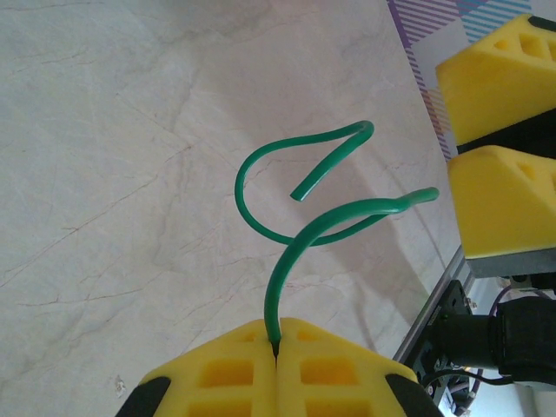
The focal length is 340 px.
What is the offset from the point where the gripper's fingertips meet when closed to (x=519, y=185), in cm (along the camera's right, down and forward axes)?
(7.0, -4.2, 0.4)

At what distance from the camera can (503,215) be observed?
10.3cm

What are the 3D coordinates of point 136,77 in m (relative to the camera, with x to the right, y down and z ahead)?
(-0.093, -0.090, 0.232)

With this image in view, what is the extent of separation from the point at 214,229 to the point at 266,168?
0.257 ft

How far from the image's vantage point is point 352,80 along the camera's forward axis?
1.404 ft

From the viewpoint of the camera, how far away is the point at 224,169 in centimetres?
26.7

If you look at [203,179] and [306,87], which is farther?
[306,87]

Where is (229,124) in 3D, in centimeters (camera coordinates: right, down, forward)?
(-3.5, -7.0, 28.0)

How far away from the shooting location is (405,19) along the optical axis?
2.026 ft

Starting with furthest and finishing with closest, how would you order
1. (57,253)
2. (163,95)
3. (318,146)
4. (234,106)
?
(318,146), (234,106), (163,95), (57,253)

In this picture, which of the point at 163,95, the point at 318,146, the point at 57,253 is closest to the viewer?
the point at 57,253

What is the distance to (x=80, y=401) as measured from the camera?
0.574ft

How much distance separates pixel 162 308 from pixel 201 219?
66 millimetres

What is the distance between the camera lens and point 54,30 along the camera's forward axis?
0.202 metres

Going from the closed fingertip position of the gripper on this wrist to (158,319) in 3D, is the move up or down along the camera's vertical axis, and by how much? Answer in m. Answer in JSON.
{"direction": "down", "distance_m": 0.033}

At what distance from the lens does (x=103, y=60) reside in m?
0.219

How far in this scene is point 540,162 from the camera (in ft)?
0.335

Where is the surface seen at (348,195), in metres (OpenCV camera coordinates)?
(0.083, -0.016, 0.373)

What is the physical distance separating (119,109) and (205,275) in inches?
4.87

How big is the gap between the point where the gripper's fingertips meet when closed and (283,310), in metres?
0.191

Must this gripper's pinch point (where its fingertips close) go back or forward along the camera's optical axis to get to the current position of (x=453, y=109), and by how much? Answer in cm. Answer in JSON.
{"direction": "forward", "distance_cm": 4.6}

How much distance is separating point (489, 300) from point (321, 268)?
0.456 m

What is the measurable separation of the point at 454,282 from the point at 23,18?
21.67 inches

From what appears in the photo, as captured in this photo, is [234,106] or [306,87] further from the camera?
[306,87]

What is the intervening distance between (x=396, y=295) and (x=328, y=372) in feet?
1.172

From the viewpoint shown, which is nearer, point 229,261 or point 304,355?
point 304,355

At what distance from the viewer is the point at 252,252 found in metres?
0.269
